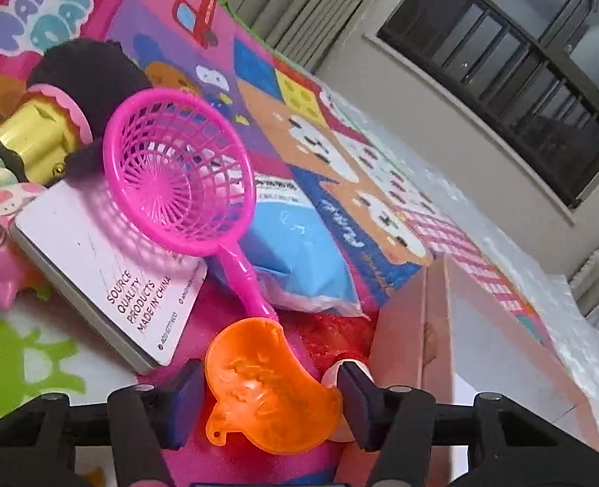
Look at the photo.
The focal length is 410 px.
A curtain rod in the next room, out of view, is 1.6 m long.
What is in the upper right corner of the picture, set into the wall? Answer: A window with dark bars
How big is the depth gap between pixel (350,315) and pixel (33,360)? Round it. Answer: approximately 0.11 meters
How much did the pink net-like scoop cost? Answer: Can't tell from the photo
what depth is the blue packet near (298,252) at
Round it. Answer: approximately 0.20 meters
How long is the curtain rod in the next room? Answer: 1.6 m
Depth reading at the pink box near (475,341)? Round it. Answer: approximately 0.28 meters
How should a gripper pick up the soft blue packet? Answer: Gently, without squeezing or tearing it
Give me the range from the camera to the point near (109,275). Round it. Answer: approximately 0.15 meters
